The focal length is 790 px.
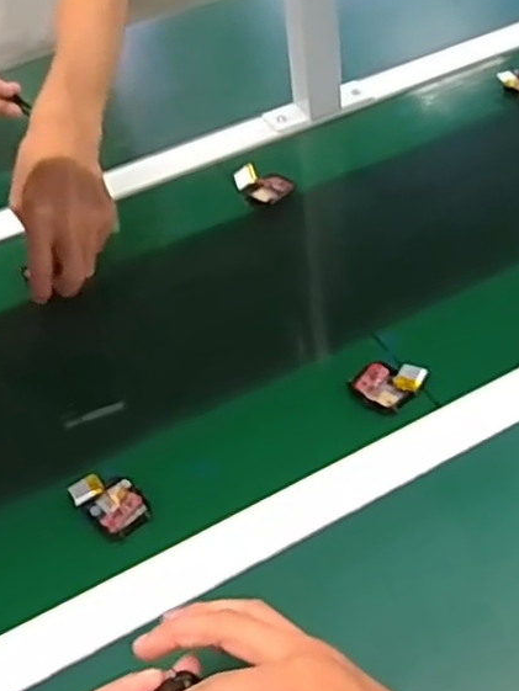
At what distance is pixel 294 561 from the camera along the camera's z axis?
19.63 inches

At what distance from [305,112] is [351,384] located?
37.5 centimetres

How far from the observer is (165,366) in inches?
32.90

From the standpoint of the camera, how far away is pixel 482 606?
467mm

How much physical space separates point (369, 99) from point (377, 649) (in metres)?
0.60

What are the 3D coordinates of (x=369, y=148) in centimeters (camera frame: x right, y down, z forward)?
(12.7, -22.3, 92.2)

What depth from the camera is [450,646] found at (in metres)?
0.46

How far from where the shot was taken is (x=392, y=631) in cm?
47.2

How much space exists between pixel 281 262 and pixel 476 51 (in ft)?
1.05

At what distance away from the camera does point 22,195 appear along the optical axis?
672 millimetres

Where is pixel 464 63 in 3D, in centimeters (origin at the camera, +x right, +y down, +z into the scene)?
(22.8, -31.0, 89.6)

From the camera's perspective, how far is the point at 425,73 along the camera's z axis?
2.956 ft

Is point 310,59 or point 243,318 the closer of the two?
point 310,59

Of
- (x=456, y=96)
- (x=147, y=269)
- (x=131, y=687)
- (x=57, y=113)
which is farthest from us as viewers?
(x=456, y=96)

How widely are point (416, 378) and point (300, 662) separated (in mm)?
279

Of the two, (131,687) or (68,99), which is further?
(68,99)

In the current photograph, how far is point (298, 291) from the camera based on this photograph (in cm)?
101.2

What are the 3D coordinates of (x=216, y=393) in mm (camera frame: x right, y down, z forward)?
(-49, 57, 921)

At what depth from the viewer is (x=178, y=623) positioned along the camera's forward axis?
39.1 centimetres

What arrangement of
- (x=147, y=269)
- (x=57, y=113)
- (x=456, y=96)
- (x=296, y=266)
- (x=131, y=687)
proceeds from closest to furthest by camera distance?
(x=131, y=687) → (x=57, y=113) → (x=147, y=269) → (x=456, y=96) → (x=296, y=266)

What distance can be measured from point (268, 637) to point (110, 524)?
0.615 ft

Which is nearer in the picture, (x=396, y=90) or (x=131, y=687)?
(x=131, y=687)

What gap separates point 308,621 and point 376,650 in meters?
0.05
